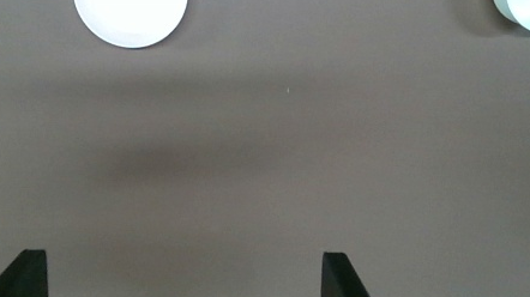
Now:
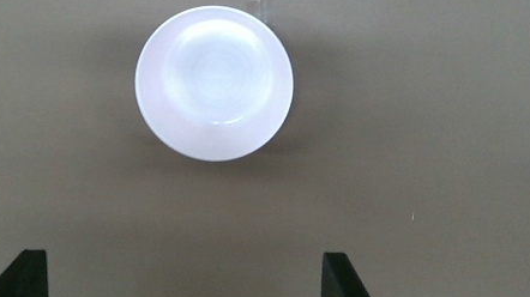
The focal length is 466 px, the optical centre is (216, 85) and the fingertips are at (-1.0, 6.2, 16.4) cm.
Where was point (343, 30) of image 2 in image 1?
out of view
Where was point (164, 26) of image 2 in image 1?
out of view
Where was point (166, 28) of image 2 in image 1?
out of view
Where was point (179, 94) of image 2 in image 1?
[107, 2]
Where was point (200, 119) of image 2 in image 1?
[124, 19]
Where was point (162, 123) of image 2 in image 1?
[96, 21]
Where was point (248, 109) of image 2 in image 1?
[159, 12]
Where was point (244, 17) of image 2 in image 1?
out of view
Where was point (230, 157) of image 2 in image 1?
[148, 42]
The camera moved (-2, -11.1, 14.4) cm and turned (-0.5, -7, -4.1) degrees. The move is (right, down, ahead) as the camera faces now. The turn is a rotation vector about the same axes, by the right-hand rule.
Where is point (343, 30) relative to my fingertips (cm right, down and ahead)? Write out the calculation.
Match in image 1: out of view, so can't triangulate
Estimated depth ≈ 37.9 cm
Right of the camera = (x - centre x) · depth / focal length = (343 - 216) · 37.9 / 466 = 10.3 cm
Down from the camera = (y - centre y) · depth / focal length = (30 - 85) · 37.9 / 466 = -4.5 cm
Offset = (right, down, depth) - fingertips = (10.3, -4.5, 37.9) - (-1.0, 6.2, 16.4) = (11.3, -10.7, 21.5) cm
Between the fingers? no
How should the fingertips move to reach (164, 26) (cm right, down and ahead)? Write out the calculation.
Match in image 1: out of view, so can't triangulate
Estimated depth ≈ 34.7 cm
Right of the camera = (x - centre x) · depth / focal length = (164 - 216) · 34.7 / 466 = -3.9 cm
Down from the camera = (y - centre y) · depth / focal length = (26 - 85) · 34.7 / 466 = -4.4 cm
Offset = (right, down, depth) - fingertips = (-3.9, -4.4, 34.7) - (-1.0, 6.2, 16.4) = (-2.9, -10.6, 18.3) cm
Between the fingers? no
